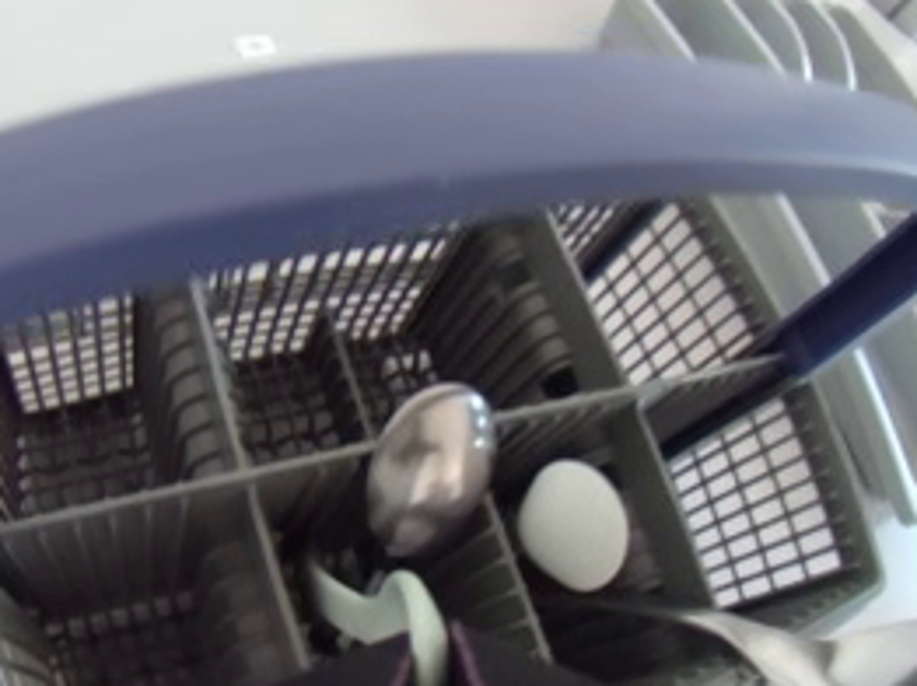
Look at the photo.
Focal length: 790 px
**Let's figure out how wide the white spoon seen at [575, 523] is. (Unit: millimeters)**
It's about 27 mm across.

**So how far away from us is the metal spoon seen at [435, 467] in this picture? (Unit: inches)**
Maybe 6.4 in.

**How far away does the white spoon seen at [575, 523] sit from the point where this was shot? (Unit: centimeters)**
Somewhere near 16.7 cm.

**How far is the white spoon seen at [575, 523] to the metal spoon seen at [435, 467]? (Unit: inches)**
That's roughly 1.3 in.

